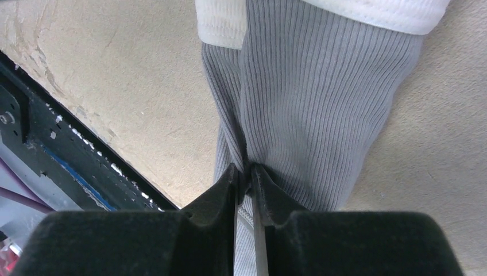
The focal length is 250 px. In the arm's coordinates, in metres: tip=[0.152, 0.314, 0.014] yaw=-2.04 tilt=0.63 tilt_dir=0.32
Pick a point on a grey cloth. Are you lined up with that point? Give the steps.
Grey cloth: pixel (303, 87)
Spot straight below the gripper: (250, 162)
Gap right in the image ≈ 0.034 m
Gap up in the image ≈ 0.055 m
Image right, in the arm's axes = (cos(yaw), sin(yaw)) = (cos(-2.04), sin(-2.04)) = (-0.452, -0.892)
Image up, in the arm's axes = (-sin(yaw), cos(yaw)) = (0.892, -0.452)
Move = gap right * image right + gap up * image up = 0.034 * (-0.452, -0.892) + 0.055 * (0.892, -0.452) = (0.034, -0.055) m
Target = tip + move = (0.152, 0.314) + (0.034, -0.055) = (0.186, 0.259) m
Distance to move = sqrt(0.034^2 + (-0.055)^2) = 0.065 m
Lined up (within 0.02 m)? 0.065 >= 0.02, so no
